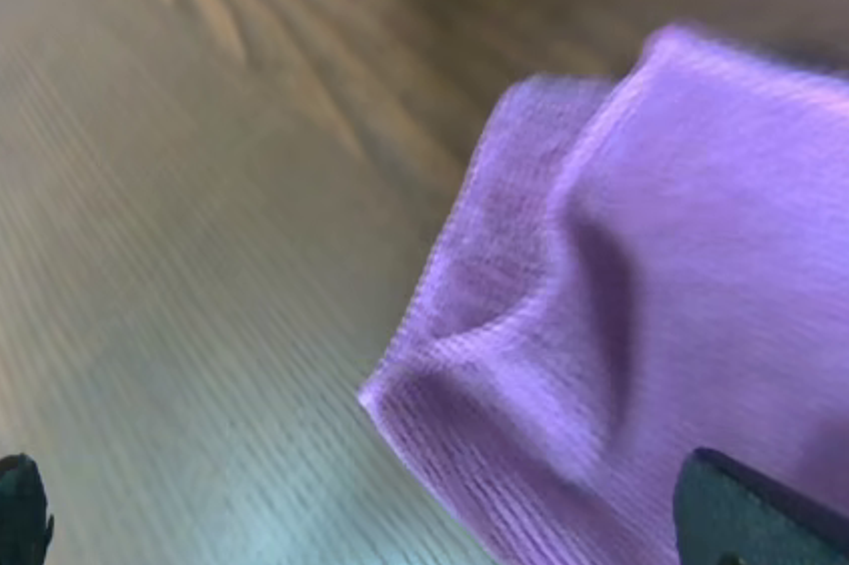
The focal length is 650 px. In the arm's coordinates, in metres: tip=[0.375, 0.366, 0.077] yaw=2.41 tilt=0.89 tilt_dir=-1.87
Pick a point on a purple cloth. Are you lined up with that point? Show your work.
Purple cloth: at (707, 283)
Spot straight below the gripper: (473, 506)
Gap right in the image ≈ 0.054 m
Gap up in the image ≈ 0.046 m
Image right, in the arm's axes = (cos(yaw), sin(yaw)) = (cos(2.41), sin(2.41)) = (-0.744, 0.668)
Image up, in the arm's axes = (-sin(yaw), cos(yaw)) = (-0.668, -0.744)
Move = gap right × image right + gap up × image up = 0.054 × (-0.744, 0.668) + 0.046 × (-0.668, -0.744) = (-0.071, 0.002) m
New position = tip + move = (0.375, 0.366) + (-0.071, 0.002) = (0.304, 0.368) m
Distance to move = √((-0.071)² + 0.002²) = 0.071 m
Lined up (within 0.02 m)? 0.071 ≥ 0.02, so no
